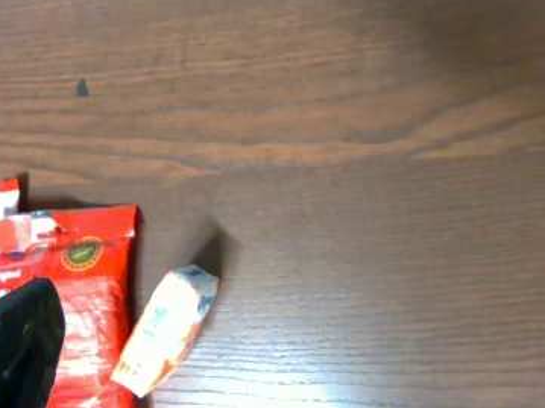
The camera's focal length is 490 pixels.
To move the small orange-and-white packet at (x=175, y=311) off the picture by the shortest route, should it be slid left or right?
left
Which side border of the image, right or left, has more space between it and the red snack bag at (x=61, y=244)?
right
